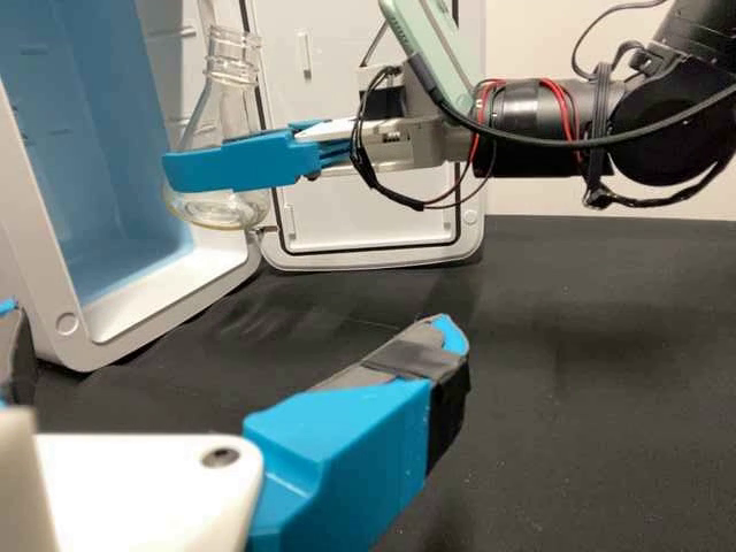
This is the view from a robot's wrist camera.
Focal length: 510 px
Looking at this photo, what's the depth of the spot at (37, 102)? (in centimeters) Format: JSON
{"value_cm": 60.7}
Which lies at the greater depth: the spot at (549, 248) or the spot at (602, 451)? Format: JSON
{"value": "spot at (549, 248)"}
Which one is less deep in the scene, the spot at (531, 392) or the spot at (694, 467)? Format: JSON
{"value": "spot at (694, 467)"}
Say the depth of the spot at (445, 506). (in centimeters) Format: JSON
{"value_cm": 29.1}
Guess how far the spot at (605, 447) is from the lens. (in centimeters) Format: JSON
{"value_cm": 32.2}
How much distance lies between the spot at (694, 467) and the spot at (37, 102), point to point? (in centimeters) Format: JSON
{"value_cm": 71.9}
